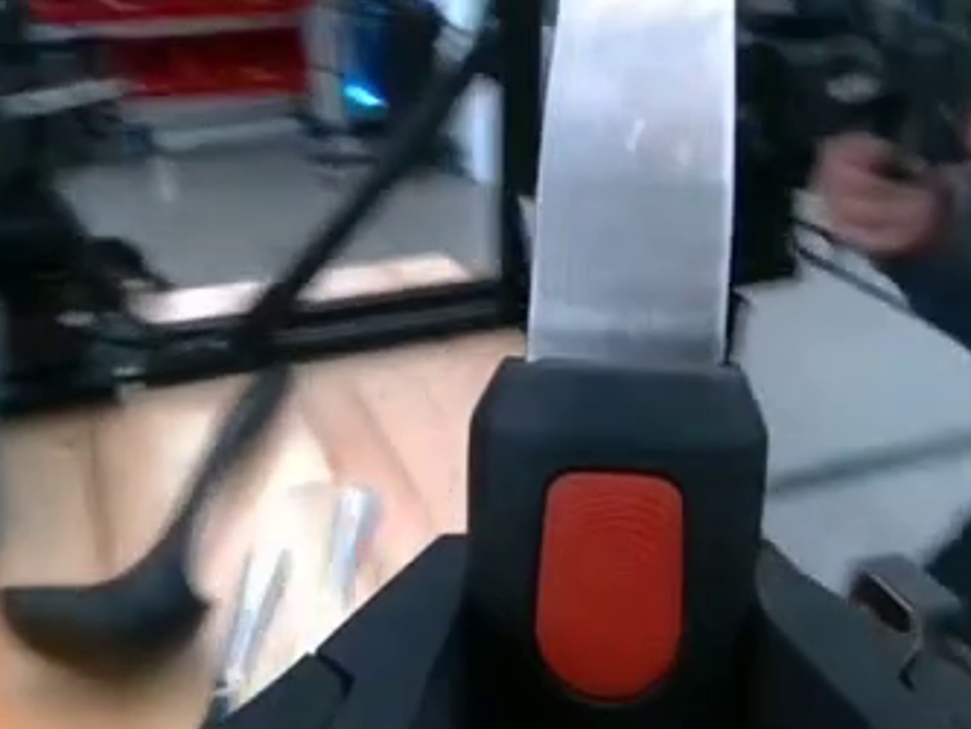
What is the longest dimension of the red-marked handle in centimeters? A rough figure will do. 2 cm
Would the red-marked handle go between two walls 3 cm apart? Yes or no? yes
